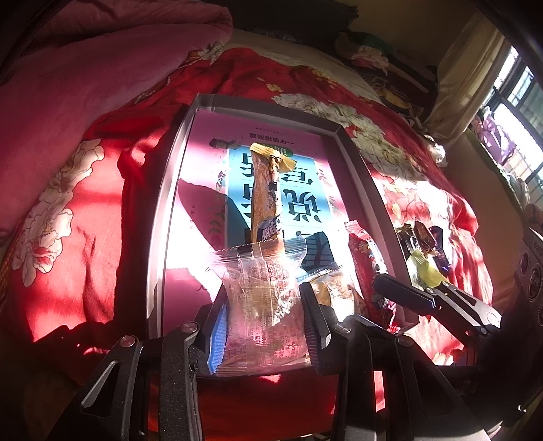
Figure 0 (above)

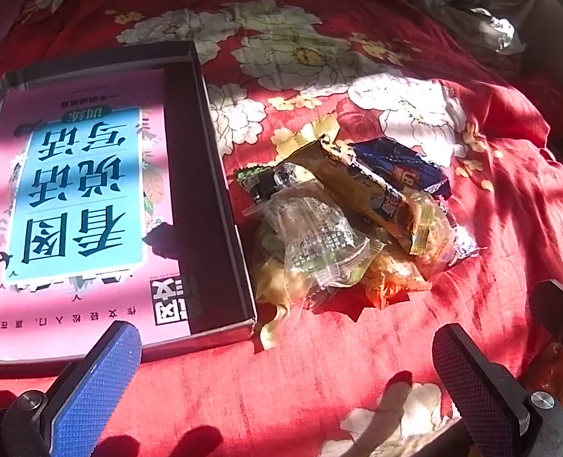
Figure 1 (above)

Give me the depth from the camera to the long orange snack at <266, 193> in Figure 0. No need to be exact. 16 cm.
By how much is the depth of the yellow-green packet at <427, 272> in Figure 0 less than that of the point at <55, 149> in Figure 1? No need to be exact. 6 cm.
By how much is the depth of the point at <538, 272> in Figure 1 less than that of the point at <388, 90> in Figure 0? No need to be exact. 101 cm.
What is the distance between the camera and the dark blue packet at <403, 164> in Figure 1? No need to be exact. 23 cm.
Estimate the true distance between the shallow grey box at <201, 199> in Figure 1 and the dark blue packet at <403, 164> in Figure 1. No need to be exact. 15 cm.
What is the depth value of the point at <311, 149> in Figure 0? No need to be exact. 28 cm.
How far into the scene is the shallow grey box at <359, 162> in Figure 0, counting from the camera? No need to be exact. 27 cm.
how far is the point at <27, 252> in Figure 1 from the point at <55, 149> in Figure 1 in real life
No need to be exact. 10 cm.
